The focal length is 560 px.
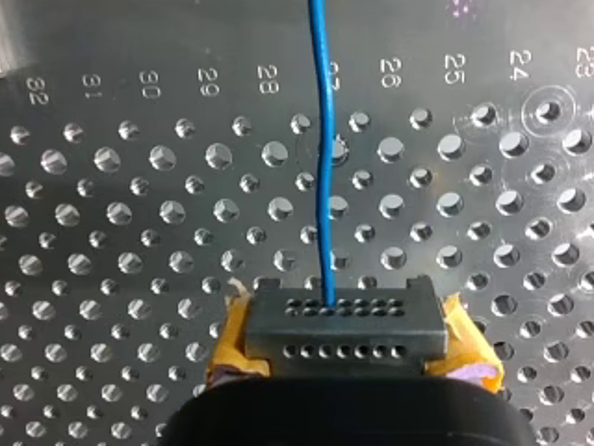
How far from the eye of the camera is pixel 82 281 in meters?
0.224

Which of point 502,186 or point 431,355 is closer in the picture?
point 431,355

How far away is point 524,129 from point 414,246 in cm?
5.4

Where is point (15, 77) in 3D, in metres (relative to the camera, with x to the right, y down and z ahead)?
(-0.095, -0.049, 0.198)

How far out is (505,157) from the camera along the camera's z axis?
18.3cm

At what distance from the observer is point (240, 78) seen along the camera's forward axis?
0.614 ft

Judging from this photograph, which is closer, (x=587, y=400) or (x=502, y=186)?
(x=502, y=186)

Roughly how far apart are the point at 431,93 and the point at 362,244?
0.058m

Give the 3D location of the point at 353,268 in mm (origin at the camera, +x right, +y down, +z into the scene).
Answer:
(21, 17, 206)

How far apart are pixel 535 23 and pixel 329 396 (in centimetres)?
14.2

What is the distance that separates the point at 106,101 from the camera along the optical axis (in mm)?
197

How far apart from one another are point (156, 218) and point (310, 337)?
0.116 m

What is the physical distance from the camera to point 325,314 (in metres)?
0.116

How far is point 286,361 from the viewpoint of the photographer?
11.3 cm

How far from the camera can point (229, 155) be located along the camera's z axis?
197 millimetres

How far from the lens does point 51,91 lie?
0.651 feet

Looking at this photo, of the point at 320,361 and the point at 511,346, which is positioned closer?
the point at 320,361
